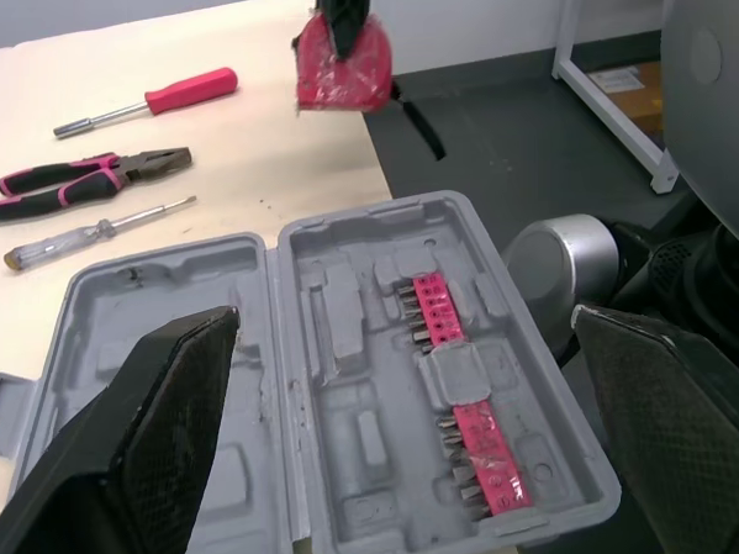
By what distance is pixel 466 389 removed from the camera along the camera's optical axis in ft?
0.710

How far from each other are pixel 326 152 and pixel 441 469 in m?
0.256

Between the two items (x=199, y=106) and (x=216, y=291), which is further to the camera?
(x=199, y=106)

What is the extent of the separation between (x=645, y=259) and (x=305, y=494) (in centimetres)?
27.1

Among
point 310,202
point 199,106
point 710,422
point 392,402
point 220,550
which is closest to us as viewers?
point 710,422

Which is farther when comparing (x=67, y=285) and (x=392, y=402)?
(x=67, y=285)

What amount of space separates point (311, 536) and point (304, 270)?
14.2cm

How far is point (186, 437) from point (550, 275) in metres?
0.323

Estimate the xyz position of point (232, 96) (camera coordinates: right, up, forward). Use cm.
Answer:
(-13.0, 17.2, 45.5)

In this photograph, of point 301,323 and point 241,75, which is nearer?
point 301,323

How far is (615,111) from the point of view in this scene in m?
1.411

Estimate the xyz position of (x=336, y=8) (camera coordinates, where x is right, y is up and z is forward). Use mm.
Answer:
(-19, 153, 271)

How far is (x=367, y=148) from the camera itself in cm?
37.4

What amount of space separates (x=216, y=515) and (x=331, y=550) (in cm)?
5.5

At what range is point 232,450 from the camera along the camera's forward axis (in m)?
0.218

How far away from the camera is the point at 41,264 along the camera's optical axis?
33.0 centimetres

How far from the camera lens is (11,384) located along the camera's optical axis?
0.231 meters

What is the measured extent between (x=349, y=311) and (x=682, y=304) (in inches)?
7.18

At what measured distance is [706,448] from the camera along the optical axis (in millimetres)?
64

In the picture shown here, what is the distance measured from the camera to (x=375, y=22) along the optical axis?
0.930 ft

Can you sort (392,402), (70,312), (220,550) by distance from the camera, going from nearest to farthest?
(220,550) < (392,402) < (70,312)

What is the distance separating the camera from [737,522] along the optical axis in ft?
0.198

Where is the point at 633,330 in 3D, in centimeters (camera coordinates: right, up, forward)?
(4.4, -0.9, 8.1)
